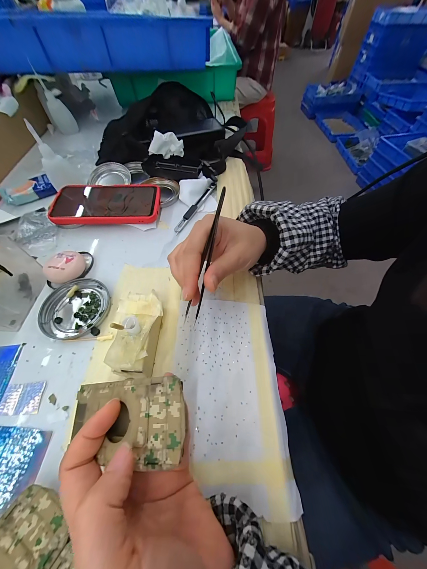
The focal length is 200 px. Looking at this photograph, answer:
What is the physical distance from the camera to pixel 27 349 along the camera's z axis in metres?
0.223

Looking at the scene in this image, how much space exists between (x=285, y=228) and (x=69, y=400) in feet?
0.946

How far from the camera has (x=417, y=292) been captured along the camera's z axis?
0.159m

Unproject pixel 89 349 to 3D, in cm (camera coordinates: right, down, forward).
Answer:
(-13.9, 7.3, 22.3)

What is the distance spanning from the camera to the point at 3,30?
0.359 meters

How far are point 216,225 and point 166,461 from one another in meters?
0.174

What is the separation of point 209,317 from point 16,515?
20.9 cm

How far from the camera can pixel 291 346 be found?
0.425 metres

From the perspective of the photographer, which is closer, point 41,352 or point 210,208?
point 41,352

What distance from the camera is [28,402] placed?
0.196 m

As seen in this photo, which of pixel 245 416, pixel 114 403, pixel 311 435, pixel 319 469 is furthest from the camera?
pixel 311 435

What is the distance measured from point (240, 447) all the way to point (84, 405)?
136 millimetres

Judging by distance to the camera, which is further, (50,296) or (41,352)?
(50,296)

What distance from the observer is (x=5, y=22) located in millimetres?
358

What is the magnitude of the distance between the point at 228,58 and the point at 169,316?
0.929 metres

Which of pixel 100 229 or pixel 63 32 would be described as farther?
pixel 63 32

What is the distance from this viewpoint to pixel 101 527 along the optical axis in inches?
3.41

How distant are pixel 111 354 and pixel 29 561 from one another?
0.131 metres

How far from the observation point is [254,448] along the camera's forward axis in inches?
6.96

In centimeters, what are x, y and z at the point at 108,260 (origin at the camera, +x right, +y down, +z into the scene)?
(-15.4, -3.5, 29.0)

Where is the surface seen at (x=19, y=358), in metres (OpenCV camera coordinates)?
(-0.215, 0.082, 0.219)

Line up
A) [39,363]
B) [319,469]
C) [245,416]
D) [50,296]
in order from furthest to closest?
[319,469] → [50,296] → [39,363] → [245,416]

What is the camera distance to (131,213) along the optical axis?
30.8 centimetres
